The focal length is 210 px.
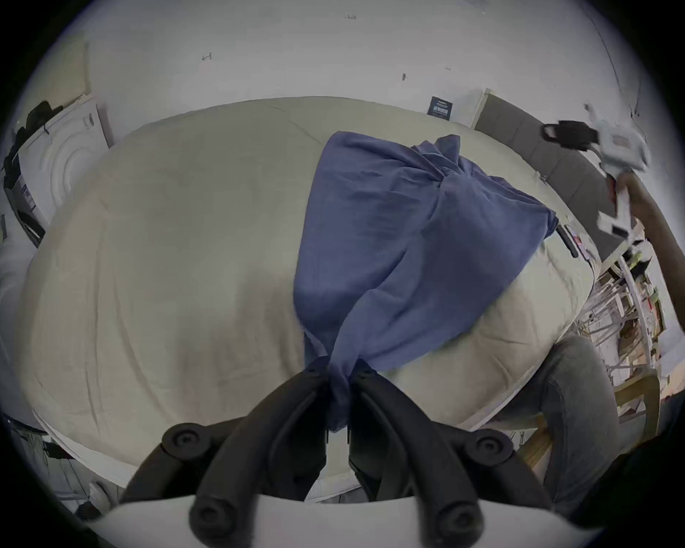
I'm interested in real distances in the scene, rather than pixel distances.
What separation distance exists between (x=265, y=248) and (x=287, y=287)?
0.161ft

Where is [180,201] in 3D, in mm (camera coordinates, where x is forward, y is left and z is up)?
(219, 227, 103)

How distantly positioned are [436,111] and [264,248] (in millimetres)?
1407

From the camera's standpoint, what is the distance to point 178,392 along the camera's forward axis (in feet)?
0.38

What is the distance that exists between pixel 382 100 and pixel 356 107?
0.40 meters

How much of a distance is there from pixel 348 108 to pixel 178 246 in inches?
29.53

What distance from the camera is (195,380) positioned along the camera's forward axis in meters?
0.12

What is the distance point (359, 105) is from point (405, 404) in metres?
0.98

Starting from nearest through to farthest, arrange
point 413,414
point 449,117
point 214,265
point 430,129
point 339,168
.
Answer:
point 413,414 → point 214,265 → point 339,168 → point 430,129 → point 449,117

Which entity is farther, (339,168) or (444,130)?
(444,130)

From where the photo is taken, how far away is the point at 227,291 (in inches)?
6.56

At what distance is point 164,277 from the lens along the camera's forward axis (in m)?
0.16

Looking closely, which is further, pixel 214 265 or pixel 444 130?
pixel 444 130

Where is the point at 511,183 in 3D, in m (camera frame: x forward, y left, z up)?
(0.464, -0.533, 0.283)

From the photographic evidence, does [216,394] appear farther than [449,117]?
No

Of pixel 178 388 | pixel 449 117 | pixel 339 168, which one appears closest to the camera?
pixel 178 388

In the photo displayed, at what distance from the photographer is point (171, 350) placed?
0.425 ft

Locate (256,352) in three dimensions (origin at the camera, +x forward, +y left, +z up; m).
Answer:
(0.146, 0.067, -0.062)

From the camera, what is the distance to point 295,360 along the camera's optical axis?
15.0 centimetres

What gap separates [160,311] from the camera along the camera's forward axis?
14.3 cm

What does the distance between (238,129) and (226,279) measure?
0.44 meters

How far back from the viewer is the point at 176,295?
6.08 inches

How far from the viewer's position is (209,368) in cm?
13.2
